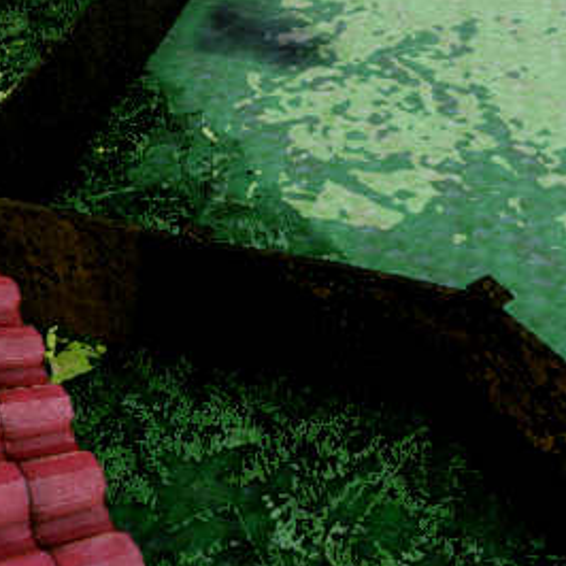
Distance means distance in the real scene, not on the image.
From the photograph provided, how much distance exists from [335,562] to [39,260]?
4.79m

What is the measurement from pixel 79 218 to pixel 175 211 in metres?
3.74

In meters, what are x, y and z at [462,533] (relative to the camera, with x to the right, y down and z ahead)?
(1.87, 2.64, 8.15)

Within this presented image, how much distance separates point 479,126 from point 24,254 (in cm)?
904

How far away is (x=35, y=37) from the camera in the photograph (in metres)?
14.5

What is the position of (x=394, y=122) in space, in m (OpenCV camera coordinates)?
(2.09, -3.18, 13.29)

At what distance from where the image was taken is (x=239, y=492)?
816cm

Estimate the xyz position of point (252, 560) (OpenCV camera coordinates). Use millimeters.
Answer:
(-391, 2864, 7624)

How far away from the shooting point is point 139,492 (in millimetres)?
7906

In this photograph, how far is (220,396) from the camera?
8947 millimetres

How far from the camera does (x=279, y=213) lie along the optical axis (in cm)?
1134

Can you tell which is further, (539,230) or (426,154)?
(426,154)

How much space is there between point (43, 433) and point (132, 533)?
3.93m

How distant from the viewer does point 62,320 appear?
359 inches

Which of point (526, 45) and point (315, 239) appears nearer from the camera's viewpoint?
point (315, 239)

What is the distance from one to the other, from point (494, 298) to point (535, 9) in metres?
12.6

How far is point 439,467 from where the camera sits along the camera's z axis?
28.3ft

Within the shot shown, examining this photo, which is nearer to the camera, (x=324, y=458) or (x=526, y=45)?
(x=324, y=458)

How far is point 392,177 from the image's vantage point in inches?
479

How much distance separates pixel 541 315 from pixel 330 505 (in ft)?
14.2

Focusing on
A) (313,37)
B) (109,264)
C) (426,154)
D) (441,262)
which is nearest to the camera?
(109,264)

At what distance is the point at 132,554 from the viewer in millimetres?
3843

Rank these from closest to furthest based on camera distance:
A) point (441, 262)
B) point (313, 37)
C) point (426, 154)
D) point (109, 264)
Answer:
point (109, 264)
point (441, 262)
point (426, 154)
point (313, 37)
